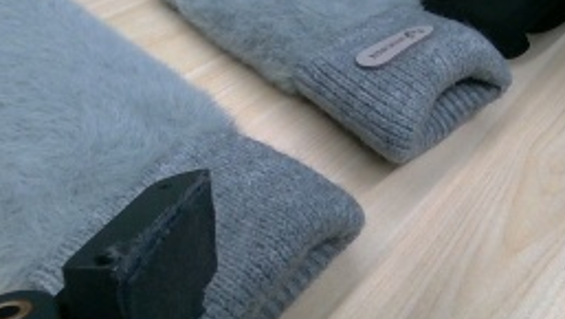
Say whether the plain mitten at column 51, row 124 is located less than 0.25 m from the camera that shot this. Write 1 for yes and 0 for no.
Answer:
1
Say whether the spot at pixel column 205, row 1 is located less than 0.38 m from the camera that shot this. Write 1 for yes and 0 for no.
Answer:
1
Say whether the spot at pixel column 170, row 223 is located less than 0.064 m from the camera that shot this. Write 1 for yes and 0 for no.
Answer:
0
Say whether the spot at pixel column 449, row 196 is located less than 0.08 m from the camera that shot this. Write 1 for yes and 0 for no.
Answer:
0
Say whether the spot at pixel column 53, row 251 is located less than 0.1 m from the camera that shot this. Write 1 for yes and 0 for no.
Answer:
0
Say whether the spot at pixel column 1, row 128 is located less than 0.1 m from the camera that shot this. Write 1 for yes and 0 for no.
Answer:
0
